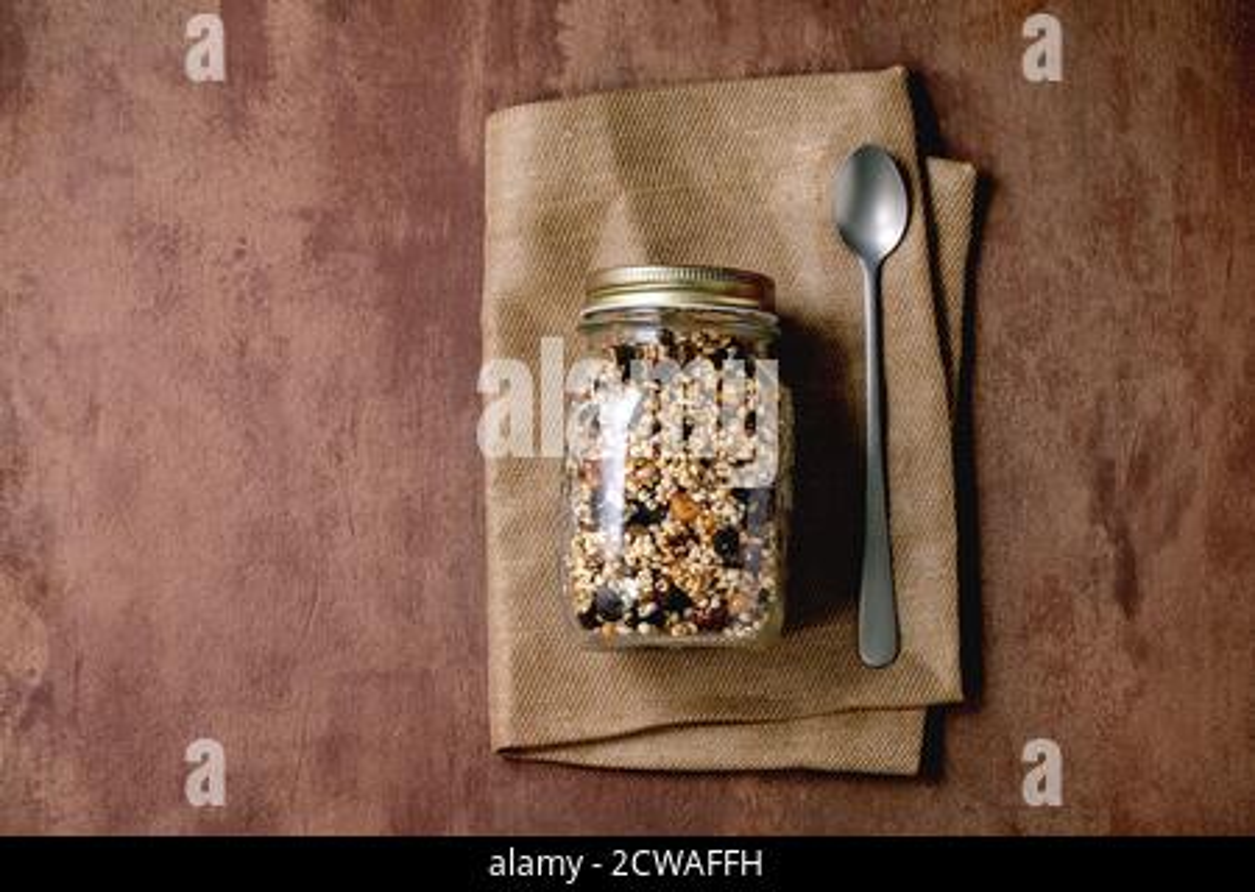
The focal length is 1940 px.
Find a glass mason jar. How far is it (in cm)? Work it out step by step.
Pixel: (676, 461)
Edge pixels: (673, 645), (679, 268)
Apparent size = sqrt((679 - 673)^2 + (645 - 268)^2) = 377 px
Actual size: about 13.5 cm
Distance = focal length * actual size / apparent size = 1940 * 13.5 / 377 = 69.5 cm
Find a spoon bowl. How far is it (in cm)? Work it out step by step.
Pixel: (871, 204)
Edge pixels: (868, 146), (874, 263)
Apparent size = sqrt((874 - 868)^2 + (263 - 146)^2) = 117 px
Actual size: about 4.5 cm
Distance = focal length * actual size / apparent size = 1940 * 4.5 / 117 = 74.6 cm
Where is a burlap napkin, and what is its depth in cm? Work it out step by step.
Pixel: (779, 232)
Edge pixels: (723, 87), (740, 767)
Apparent size = sqrt((740 - 723)^2 + (767 - 87)^2) = 680 px
Actual size: about 26.4 cm
Distance = focal length * actual size / apparent size = 1940 * 26.4 / 680 = 75.3 cm
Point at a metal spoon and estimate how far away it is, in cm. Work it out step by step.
Pixel: (874, 246)
Edge pixels: (868, 146), (879, 664)
Apparent size = sqrt((879 - 868)^2 + (664 - 146)^2) = 518 px
Actual size: about 20.0 cm
Distance = focal length * actual size / apparent size = 1940 * 20.0 / 518 = 74.9 cm
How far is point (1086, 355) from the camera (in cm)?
76.5
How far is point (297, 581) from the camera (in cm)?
77.2
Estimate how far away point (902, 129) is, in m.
0.750
